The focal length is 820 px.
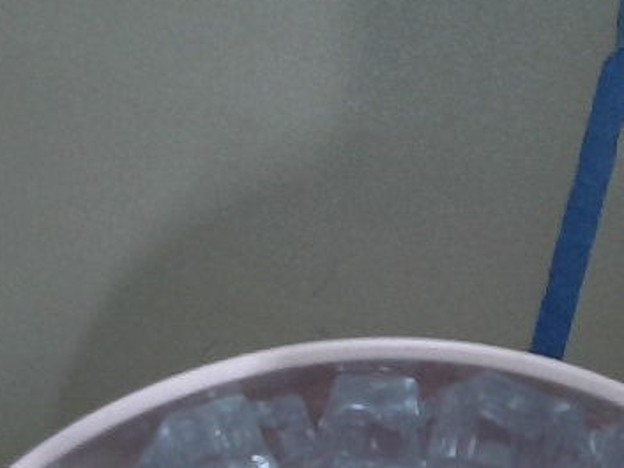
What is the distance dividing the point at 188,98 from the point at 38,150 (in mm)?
45

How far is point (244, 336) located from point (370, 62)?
0.278 feet

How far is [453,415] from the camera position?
6.74 inches

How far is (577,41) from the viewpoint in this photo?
0.226 metres

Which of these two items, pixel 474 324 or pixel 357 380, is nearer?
pixel 357 380

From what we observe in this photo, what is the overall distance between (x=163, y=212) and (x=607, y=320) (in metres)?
0.129

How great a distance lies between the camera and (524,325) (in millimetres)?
227

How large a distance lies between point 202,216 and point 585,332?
11.3 centimetres

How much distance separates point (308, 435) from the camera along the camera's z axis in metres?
0.178

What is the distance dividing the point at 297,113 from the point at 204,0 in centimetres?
4.0

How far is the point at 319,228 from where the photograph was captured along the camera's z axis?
0.231 meters

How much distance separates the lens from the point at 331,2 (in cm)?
23.1

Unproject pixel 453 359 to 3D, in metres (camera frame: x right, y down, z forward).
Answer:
(0.023, 0.020, 0.130)

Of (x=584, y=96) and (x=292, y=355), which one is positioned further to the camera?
(x=584, y=96)

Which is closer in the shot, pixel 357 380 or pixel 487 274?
pixel 357 380

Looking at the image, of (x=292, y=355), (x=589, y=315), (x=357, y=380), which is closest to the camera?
(x=292, y=355)

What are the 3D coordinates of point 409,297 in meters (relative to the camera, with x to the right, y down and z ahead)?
(0.028, 0.018, 0.229)

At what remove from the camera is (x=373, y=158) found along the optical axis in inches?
9.07

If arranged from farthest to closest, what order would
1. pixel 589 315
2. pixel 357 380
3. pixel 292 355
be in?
1. pixel 589 315
2. pixel 357 380
3. pixel 292 355

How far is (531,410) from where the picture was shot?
0.534 ft

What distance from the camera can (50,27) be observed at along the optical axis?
0.237 metres

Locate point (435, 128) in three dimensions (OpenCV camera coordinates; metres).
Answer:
(0.035, -0.030, 0.229)

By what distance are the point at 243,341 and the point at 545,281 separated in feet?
0.287
